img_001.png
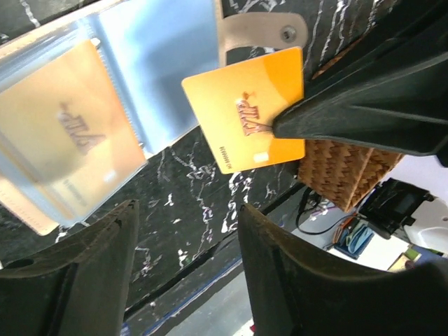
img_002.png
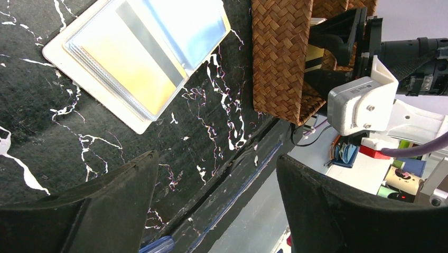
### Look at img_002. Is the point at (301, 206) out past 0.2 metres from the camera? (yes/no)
No

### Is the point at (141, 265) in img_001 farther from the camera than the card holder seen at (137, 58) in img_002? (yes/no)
Yes

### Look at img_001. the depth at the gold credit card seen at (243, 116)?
Around 0.158 metres

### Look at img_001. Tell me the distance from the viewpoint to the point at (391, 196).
Around 0.511 metres

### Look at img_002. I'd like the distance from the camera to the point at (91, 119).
Around 0.187 metres

